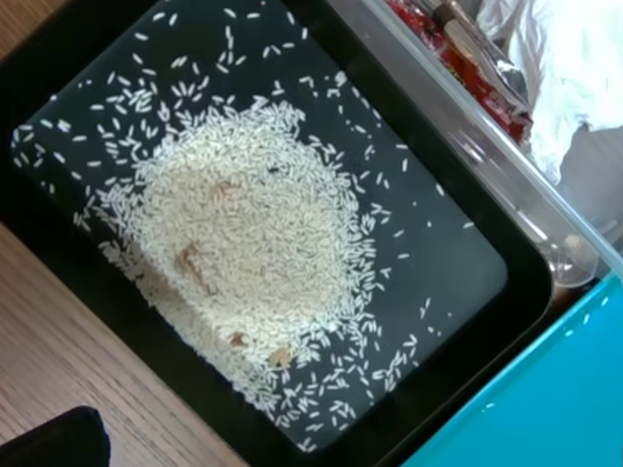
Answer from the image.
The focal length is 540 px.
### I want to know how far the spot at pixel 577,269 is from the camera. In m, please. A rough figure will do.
Depth: 0.30 meters.

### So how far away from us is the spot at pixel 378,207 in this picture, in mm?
The spot at pixel 378,207 sits about 309 millimeters away.

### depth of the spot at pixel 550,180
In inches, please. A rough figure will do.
The camera is 11 inches from the spot at pixel 550,180.

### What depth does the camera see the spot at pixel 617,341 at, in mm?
I'd estimate 312 millimeters.

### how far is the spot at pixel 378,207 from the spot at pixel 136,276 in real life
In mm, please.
Roughly 142 millimeters in a straight line.

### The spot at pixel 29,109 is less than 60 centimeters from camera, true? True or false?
true

